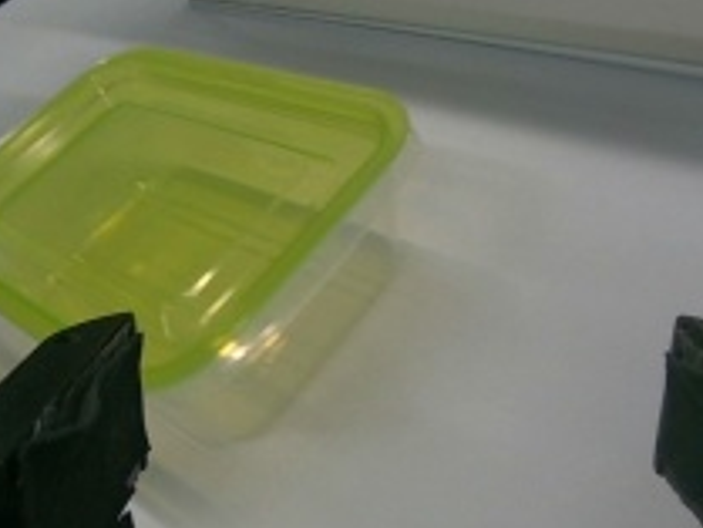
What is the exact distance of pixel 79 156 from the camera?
271mm

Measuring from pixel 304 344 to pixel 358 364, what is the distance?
2.0 centimetres

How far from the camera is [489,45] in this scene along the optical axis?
30.1 cm

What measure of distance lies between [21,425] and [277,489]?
132mm

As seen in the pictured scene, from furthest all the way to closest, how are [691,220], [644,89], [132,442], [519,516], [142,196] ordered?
[142,196] > [644,89] > [691,220] > [519,516] > [132,442]

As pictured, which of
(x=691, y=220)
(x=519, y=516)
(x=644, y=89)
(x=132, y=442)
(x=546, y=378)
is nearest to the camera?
(x=132, y=442)

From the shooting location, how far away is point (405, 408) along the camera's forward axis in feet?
0.65

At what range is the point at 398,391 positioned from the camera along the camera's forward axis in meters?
0.20

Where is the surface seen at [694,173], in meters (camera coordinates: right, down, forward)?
(0.104, -0.027, 0.225)

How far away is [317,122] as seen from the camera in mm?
225

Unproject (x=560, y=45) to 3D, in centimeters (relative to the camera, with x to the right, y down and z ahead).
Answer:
(7.8, -8.1, 28.1)

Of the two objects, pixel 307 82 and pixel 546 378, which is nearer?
pixel 546 378

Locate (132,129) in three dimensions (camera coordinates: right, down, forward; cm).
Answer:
(-8.2, -5.0, 27.7)

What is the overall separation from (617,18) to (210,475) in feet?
0.67

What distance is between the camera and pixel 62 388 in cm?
7.5

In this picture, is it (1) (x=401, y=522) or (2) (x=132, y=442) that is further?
(1) (x=401, y=522)

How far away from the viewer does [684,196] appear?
220mm

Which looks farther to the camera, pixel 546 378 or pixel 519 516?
pixel 546 378

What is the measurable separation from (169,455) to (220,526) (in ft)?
0.10

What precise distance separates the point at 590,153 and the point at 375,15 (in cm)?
13.4

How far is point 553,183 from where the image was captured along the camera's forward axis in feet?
0.79

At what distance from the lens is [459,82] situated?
0.957 ft

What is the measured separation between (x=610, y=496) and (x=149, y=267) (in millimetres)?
169
